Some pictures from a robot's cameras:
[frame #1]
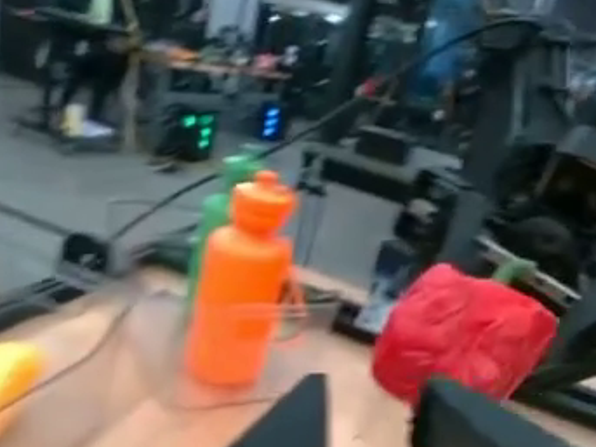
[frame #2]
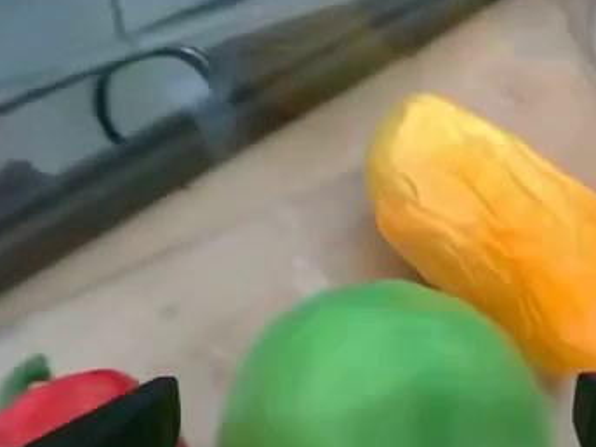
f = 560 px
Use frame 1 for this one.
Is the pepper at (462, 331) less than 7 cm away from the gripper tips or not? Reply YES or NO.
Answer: NO
